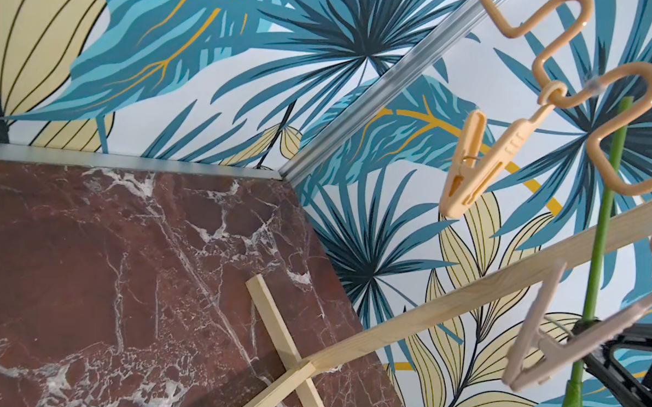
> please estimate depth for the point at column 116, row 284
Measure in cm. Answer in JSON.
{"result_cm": 35.2}
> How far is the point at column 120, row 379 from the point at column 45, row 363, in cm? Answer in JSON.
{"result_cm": 6.5}
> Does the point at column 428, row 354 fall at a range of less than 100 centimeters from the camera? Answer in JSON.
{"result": true}
